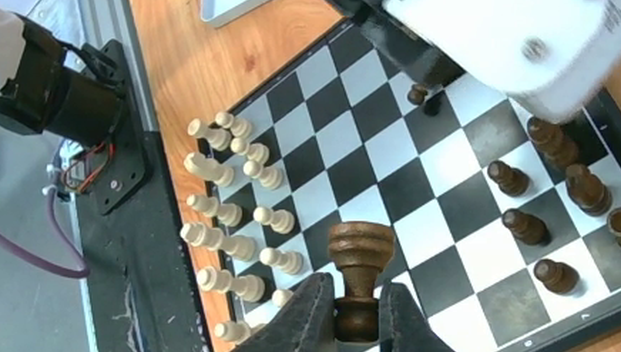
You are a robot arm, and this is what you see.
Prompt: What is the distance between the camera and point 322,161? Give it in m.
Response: The depth is 0.422 m.

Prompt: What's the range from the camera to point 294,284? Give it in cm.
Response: The depth is 40.3 cm.

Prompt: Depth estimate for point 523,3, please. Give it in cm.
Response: Around 15.1 cm.

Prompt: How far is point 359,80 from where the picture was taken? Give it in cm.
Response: 42.4 cm, roughly.

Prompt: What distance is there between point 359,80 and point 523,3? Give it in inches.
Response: Approximately 10.8 in.

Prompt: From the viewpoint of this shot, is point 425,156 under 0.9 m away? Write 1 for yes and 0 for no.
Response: 1

